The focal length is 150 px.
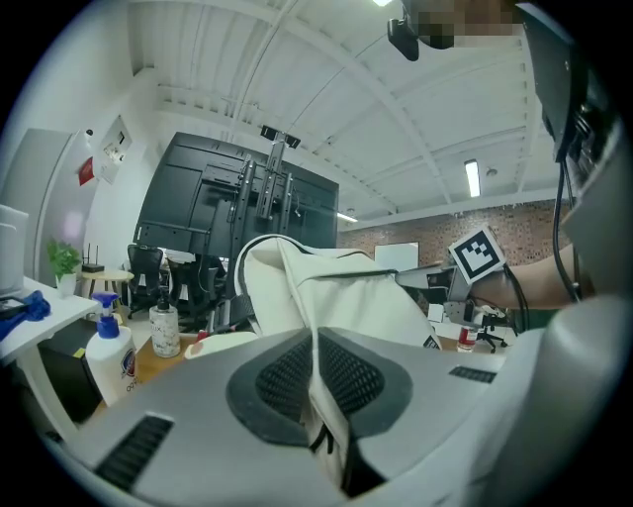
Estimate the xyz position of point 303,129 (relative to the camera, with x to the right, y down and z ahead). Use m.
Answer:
(-0.200, -1.836, 1.877)

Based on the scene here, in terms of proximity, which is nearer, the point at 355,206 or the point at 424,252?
the point at 424,252

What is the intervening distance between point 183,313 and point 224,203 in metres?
1.267

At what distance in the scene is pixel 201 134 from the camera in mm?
1704

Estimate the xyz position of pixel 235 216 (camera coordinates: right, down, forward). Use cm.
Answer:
(-36.1, -15.7, 61.4)

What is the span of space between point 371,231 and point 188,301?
16.108 feet

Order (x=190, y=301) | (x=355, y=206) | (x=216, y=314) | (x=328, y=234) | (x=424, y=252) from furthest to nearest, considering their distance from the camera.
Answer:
(x=355, y=206) > (x=424, y=252) > (x=190, y=301) > (x=328, y=234) > (x=216, y=314)

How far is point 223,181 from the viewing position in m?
0.631

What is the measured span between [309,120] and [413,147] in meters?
1.725

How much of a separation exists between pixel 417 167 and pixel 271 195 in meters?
3.049

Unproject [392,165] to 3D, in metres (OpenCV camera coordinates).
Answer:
(1.469, -1.660, 2.493)

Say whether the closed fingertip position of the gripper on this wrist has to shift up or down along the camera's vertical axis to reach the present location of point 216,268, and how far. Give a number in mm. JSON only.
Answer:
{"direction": "down", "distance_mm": 143}

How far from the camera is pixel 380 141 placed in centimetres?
195.7

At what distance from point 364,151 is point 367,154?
12.6 cm

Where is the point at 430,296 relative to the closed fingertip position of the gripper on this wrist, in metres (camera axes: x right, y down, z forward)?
(0.211, 0.034, 0.130)

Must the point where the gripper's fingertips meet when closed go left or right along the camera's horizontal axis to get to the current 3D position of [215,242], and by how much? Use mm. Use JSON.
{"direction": "left", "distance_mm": 500}

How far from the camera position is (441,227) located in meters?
3.127

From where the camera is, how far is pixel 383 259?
12.313 feet

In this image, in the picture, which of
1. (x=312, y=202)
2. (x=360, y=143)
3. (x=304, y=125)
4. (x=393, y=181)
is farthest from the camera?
(x=393, y=181)

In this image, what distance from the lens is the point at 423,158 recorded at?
2072 mm

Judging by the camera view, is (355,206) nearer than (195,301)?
No

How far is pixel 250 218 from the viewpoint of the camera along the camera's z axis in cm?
74.0

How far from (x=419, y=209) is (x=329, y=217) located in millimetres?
4314

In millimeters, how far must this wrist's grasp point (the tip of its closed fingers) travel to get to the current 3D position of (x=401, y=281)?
221

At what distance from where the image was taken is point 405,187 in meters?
3.116

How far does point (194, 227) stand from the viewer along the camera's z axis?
0.616 meters

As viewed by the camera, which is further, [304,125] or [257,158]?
[304,125]
